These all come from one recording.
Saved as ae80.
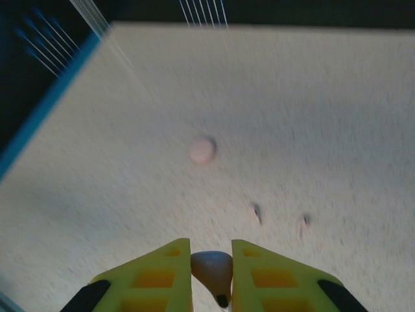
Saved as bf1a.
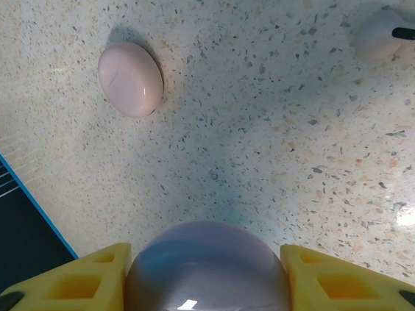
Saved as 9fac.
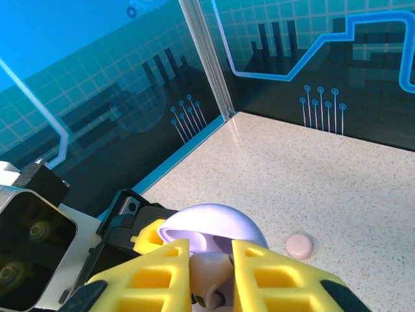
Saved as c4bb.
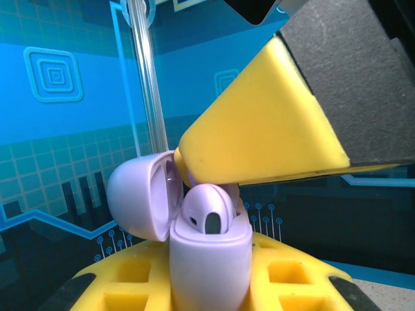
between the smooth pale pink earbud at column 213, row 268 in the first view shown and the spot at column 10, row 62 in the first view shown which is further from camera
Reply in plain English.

Farther: the spot at column 10, row 62 in the first view shown

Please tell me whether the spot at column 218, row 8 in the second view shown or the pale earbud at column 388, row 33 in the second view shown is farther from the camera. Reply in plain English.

The spot at column 218, row 8 in the second view shown lies farther out.

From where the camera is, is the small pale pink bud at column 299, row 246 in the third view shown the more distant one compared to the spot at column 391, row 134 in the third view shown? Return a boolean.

false

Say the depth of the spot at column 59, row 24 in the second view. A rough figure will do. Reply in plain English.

23 centimetres or so.

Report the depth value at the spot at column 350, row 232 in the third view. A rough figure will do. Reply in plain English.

48 centimetres from the camera.

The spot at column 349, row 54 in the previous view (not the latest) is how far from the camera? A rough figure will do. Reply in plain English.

Maybe 53 centimetres.

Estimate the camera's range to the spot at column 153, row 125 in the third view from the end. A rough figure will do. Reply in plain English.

Roughly 21 centimetres.

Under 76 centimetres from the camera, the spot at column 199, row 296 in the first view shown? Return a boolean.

true

